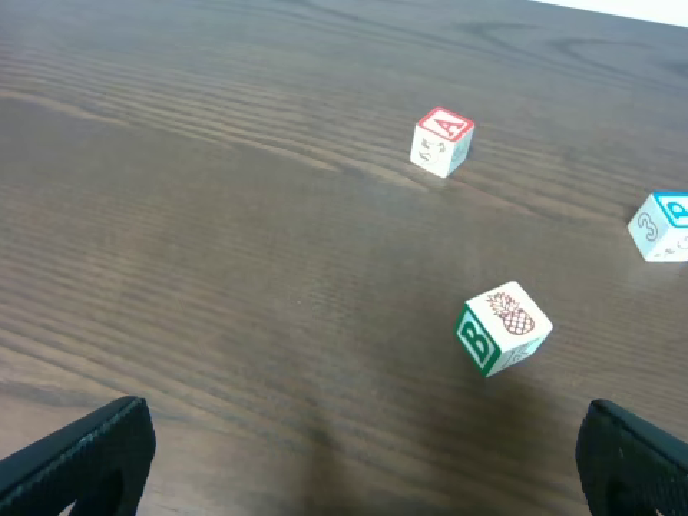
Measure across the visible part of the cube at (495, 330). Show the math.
True span ≈ 3.9 cm
Edges: (467, 349), (535, 304)
Span in the image = √((535 - 467)² + (349 - 304)²) = 82 px
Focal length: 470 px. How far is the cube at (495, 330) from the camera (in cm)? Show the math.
Distance = focal length × true span / span in the image = 470 × 3.9 / 82 = 22.4 cm
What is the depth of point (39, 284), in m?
0.24
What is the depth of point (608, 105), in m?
0.39
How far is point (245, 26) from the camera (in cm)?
43.3
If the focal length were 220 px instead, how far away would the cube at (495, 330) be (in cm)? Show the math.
Distance = focal length × true span / span in the image = 220 × 3.9 / 82 = 10.5 cm
